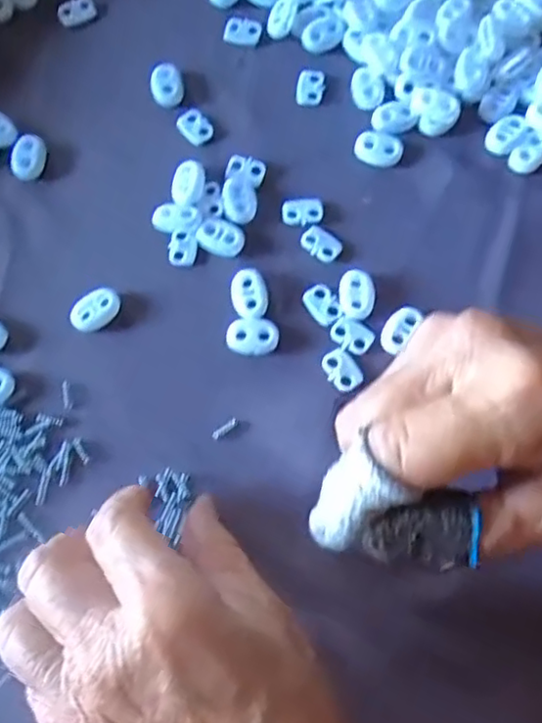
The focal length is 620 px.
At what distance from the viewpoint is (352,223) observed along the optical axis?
295 mm

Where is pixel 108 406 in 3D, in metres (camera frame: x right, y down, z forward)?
(-0.071, 0.020, 0.274)

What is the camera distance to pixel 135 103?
1.044 ft

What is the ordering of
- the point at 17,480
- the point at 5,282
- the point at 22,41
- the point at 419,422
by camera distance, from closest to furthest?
the point at 419,422, the point at 17,480, the point at 5,282, the point at 22,41

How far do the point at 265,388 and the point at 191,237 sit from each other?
80 mm

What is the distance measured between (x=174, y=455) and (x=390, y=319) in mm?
111

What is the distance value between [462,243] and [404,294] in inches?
1.54

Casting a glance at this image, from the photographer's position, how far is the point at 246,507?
25.7cm

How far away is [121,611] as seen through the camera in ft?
0.599

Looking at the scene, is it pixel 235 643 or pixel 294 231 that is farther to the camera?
pixel 294 231

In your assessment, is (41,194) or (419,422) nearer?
(419,422)

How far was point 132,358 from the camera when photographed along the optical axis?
280mm

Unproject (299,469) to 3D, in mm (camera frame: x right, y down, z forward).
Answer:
(12, 45, 261)

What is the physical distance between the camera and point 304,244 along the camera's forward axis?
291 millimetres

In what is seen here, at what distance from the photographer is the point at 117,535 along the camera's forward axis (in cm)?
19.8

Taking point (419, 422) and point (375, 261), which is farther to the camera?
point (375, 261)

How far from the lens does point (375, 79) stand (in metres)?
0.309

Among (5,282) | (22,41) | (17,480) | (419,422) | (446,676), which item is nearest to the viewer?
(419,422)

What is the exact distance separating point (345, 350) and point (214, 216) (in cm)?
8.8

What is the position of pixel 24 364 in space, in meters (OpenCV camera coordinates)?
(-0.110, 0.001, 0.280)

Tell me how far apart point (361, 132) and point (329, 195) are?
0.037m

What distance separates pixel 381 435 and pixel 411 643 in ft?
0.387

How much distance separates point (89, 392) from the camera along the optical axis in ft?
0.906
